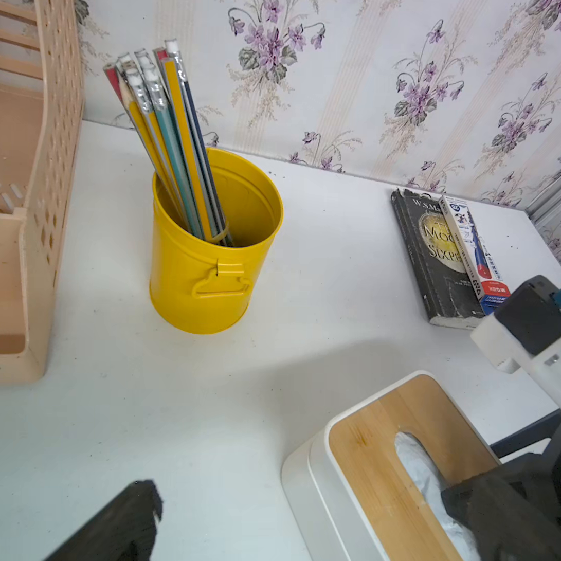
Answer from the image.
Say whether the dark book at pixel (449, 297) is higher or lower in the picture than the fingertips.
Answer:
Higher
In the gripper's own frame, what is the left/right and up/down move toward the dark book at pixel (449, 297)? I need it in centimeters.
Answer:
right 17.1, down 11.4
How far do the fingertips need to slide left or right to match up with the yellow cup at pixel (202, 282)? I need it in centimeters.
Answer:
left 8.0
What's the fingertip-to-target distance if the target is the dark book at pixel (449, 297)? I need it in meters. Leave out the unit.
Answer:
0.397
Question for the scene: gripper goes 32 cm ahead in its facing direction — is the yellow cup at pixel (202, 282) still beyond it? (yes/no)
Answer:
No
